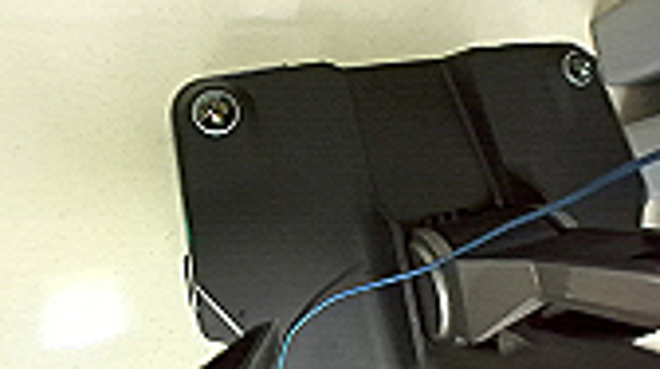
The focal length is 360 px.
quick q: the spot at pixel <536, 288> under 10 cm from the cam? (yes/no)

No.

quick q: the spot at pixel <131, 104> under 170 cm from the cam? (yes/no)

Yes.

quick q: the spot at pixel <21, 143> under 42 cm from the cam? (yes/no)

No.

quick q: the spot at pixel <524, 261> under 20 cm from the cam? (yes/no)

No.

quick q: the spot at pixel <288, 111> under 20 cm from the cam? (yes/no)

No.

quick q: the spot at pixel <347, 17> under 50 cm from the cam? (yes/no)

No.

